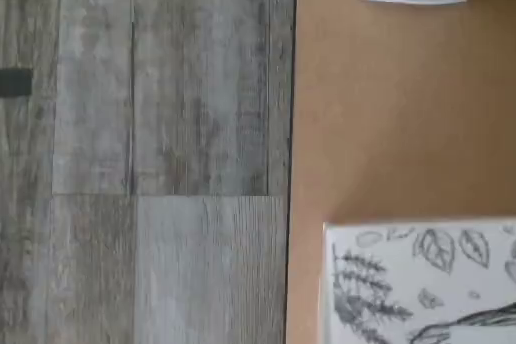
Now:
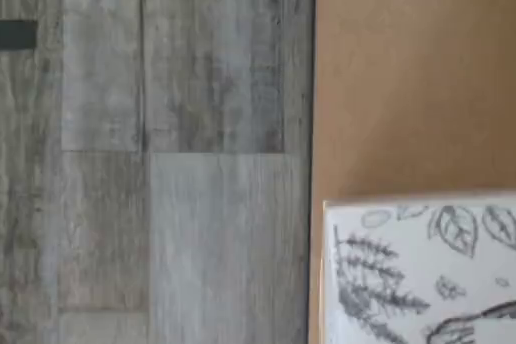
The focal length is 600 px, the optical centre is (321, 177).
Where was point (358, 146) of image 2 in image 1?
[335, 192]
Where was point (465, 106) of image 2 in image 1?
[439, 153]
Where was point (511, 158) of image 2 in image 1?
[484, 204]
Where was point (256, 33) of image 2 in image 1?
[243, 80]
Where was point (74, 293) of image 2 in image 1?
[61, 334]
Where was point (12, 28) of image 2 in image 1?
[8, 76]
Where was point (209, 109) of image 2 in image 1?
[196, 153]
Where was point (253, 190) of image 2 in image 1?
[238, 232]
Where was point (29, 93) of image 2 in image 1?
[22, 138]
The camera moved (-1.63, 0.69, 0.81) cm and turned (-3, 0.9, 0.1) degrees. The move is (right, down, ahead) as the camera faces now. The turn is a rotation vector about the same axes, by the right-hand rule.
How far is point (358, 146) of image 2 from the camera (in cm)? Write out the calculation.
Same point in image 1: (335, 192)
Lens distortion: small
Without the rotation = (335, 192) rotated by (3, -0.9, -0.1) degrees = (326, 161)
Shift in x = 326 − 358 = -32 px
Pixels from centre = 326 − 321 = 5 px
Depth = (focal length × move right − pixels from centre × move ahead) ÷ shift = (600 × (-1.63) − 5 × 0.81) ÷ (-32) = (-978 − 4.05) ÷ (-32) = -982.05 ÷ (-32) = 30.7 cm
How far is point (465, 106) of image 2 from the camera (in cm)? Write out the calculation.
Same point in image 1: (439, 153)
Lens distortion: small
Without the rotation = (439, 153) rotated by (3, -0.9, -0.1) degrees = (430, 121)
Shift in x = 430 − 465 = -35 px
Pixels from centre = 430 − 321 = 109 px
Depth = (focal length × move right − pixels from centre × move ahead) ÷ shift = (600 × (-1.63) − 109 × 0.81) ÷ (-35) = (-978 − 88.29) ÷ (-35) = -1066.29 ÷ (-35) = 30.5 cm
